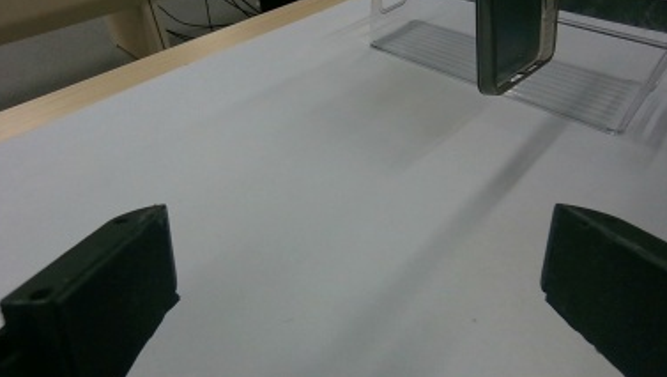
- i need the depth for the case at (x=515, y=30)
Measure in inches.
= 8.7
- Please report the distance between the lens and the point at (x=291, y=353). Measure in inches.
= 7.3
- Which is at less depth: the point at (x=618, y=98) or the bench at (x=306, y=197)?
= bench at (x=306, y=197)
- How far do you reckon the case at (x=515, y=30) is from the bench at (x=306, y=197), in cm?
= 16.1
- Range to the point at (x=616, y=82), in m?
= 0.346
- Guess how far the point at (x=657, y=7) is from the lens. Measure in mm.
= 309
